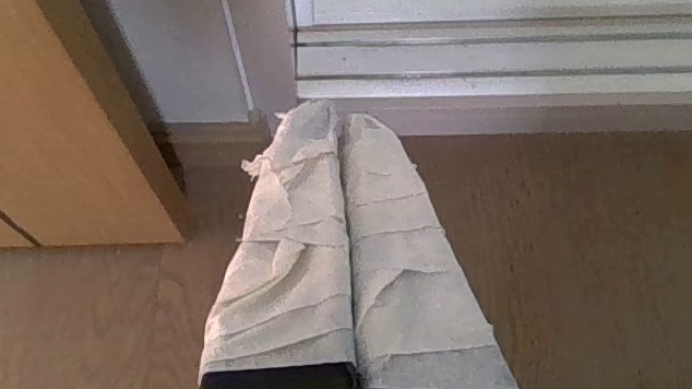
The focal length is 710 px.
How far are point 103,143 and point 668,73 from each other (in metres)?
0.567

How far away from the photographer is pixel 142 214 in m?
0.629

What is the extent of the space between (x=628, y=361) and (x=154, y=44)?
520mm

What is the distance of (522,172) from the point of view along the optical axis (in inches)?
30.76

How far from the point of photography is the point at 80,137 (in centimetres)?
48.5

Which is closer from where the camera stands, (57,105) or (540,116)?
(57,105)

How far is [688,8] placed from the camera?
0.782 meters

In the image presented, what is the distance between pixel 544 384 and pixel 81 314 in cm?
44.6

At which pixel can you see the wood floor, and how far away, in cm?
(656,303), 73.3 cm

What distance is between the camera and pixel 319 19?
0.767 m

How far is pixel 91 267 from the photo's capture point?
710mm

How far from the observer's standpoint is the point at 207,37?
0.581m

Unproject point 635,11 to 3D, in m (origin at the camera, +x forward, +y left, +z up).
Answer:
(0.779, -0.300, 0.192)

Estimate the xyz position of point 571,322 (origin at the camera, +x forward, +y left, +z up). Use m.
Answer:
(0.721, -0.212, -0.122)

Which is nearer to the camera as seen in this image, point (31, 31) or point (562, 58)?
point (31, 31)

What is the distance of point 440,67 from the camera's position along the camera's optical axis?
75.2 cm

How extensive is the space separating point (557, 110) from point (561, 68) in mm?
45

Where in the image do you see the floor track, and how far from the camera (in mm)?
(601, 56), 760 mm

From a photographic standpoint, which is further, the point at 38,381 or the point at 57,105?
the point at 38,381
